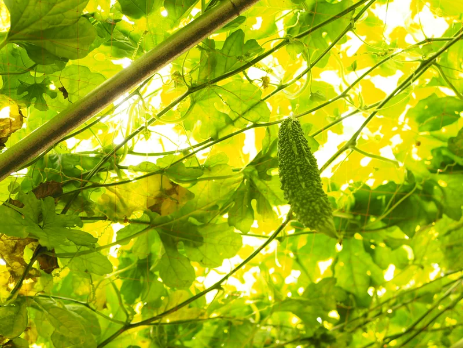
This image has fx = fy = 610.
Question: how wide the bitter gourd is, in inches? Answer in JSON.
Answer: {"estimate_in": 2}

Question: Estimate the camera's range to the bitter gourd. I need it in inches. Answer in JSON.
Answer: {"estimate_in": 33}

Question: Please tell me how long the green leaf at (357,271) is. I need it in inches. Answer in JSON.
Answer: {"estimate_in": 6}

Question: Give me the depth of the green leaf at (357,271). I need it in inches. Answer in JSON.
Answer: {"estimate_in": 50}

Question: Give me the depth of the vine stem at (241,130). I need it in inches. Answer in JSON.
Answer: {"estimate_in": 40}

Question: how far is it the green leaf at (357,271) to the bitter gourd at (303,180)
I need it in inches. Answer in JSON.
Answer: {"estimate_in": 20}

